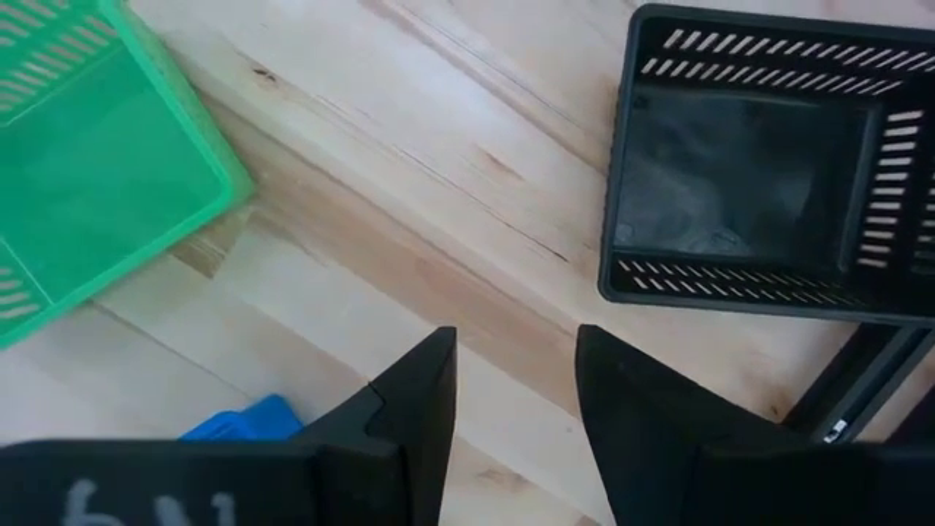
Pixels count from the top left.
> If you ran np.flipud on the photo, which side would the black basket at <770, 216> appear on, left or right?
right
> Imagine arms parked at each side of the frame. Which arm, right or left, would need to stretch less to reach the blue basket at <268, 421>?
left
